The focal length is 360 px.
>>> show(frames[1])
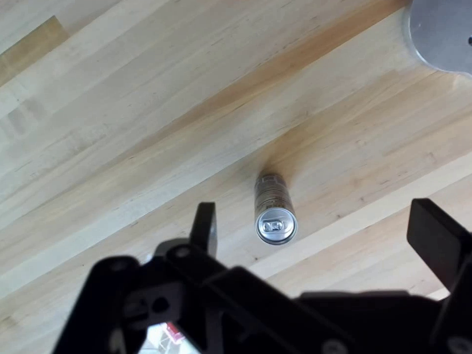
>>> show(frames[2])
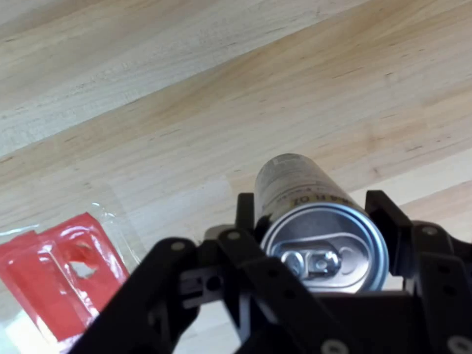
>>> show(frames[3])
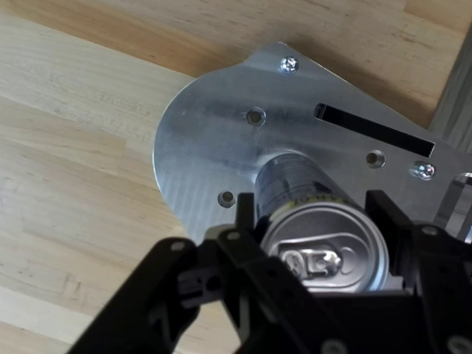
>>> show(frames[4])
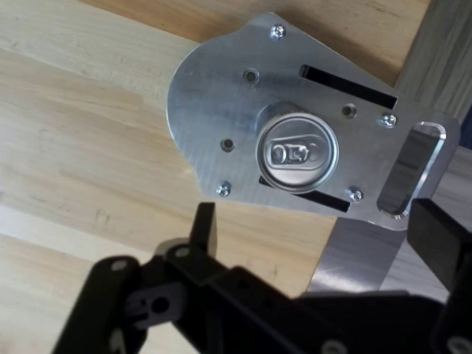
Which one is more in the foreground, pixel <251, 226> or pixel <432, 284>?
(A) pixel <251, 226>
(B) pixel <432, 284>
(A)
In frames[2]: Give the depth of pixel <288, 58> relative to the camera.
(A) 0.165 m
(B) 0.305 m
(B)
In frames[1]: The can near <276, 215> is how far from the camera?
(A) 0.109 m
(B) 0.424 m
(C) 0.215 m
(B)
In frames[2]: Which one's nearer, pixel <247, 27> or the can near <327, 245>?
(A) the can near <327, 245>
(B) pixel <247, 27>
(A)
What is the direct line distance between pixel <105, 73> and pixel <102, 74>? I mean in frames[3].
0.002 m
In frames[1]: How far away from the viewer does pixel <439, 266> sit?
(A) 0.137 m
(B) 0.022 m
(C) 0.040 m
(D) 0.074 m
(A)
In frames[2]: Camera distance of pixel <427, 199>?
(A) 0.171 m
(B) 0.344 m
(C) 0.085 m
(B)
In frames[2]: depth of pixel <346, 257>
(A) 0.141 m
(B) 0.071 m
(A)
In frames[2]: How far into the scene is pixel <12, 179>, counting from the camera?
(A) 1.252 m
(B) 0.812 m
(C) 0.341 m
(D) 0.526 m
(C)
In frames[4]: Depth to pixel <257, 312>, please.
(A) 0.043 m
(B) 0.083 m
(B)
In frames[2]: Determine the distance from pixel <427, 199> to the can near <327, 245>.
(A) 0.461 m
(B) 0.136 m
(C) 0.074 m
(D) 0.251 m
(D)
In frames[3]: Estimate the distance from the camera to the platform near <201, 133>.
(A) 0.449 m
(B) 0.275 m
(B)
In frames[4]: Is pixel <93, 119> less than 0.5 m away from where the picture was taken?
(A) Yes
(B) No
(A)
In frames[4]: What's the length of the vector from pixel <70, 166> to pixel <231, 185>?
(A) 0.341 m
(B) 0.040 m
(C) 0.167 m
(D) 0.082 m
(C)
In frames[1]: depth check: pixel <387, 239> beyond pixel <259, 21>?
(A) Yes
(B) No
(A)
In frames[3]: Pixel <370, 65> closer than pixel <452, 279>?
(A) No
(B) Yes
(A)
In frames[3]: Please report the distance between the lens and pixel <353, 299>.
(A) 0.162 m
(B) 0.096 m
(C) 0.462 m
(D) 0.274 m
(B)
